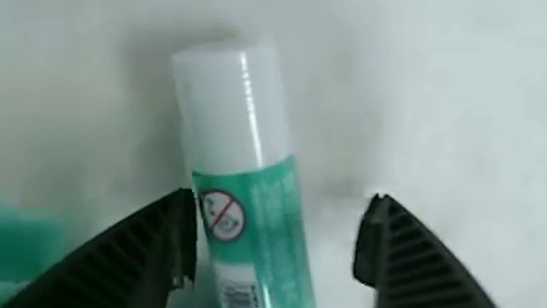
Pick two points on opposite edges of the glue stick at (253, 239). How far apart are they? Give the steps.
Physical size ≈ 2.2 cm
Edge pixels: (209, 246), (302, 232)
Size in pixels = √((302 - 209)² + (246 - 232)²) = 94 px
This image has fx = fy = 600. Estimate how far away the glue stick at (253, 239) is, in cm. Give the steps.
Depth = focal length · physical size / size in pixels = 600 · 2.2 / 94 = 14.0 cm
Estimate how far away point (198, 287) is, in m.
0.160
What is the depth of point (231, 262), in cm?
13.8
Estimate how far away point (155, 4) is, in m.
0.145
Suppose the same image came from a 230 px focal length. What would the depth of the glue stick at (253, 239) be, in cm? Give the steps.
Depth = focal length · physical size / size in pixels = 230 · 2.2 / 94 = 5.4 cm
